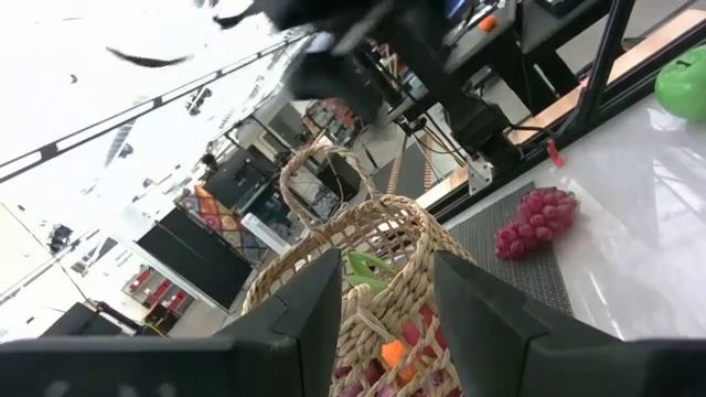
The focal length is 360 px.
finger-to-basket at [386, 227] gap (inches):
17.2
